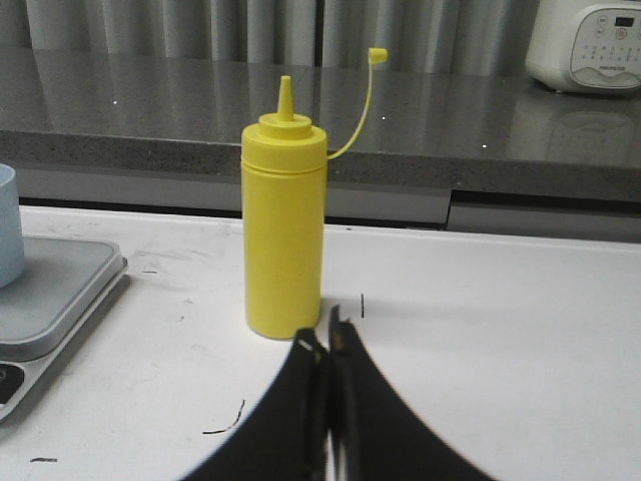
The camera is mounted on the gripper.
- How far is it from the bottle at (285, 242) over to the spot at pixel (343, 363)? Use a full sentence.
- In the real scene, the bottle at (285, 242) and the spot at pixel (343, 363) are separated by 254 millimeters, point to point.
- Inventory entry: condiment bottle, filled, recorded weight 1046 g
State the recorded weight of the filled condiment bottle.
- The recorded weight is 1046 g.
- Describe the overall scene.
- A yellow squeeze bottle with a tethered cap stands on a white surface with a few black marks on it. A silver device with a light blue container on top is partly visible at the left, and a dark, shiny surface behind holds a white appliance. A black gripper reaches in from the bottom.
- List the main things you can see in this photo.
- Yellow squeeze bottle, silver scale-like device, light blue container, white appliance, black gripper
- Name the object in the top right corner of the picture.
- A white appliance with a control panel
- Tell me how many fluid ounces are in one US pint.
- 16 fluid ounces
